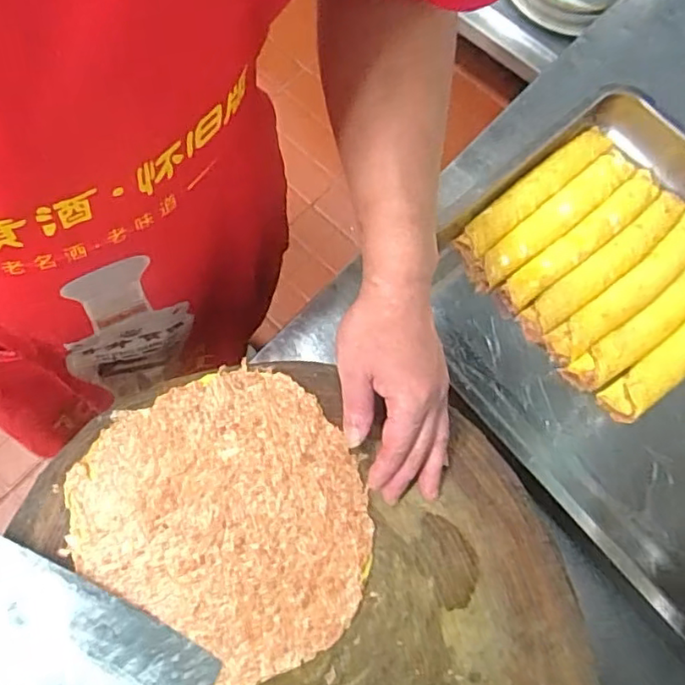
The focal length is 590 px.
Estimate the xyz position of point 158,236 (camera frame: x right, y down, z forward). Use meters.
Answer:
(-0.118, -0.068, 0.359)

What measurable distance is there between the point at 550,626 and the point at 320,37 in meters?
0.471

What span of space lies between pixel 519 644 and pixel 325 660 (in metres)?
0.147

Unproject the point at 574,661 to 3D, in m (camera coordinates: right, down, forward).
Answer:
(0.166, 0.236, 0.485)

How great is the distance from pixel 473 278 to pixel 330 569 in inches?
13.40

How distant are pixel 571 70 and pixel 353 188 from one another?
486mm

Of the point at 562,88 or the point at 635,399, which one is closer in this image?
the point at 635,399

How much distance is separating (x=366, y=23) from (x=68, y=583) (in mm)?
441

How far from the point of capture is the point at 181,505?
0.447 m

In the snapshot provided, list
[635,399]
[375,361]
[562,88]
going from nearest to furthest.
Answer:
[375,361] < [635,399] < [562,88]

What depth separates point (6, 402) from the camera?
0.594m

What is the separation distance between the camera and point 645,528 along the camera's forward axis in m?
0.635

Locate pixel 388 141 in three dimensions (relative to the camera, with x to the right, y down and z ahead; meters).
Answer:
(0.028, -0.139, 0.412)

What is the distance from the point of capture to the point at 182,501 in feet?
1.468

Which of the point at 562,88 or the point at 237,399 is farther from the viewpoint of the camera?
the point at 562,88

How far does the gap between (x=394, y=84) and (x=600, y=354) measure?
37.3cm

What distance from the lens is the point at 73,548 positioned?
0.426 m

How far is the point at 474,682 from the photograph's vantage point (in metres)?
0.468

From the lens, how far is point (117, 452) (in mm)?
445

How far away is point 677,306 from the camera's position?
2.177 feet

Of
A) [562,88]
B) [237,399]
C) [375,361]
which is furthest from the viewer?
[562,88]

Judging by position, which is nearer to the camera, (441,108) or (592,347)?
(441,108)

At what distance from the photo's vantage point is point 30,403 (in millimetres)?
606
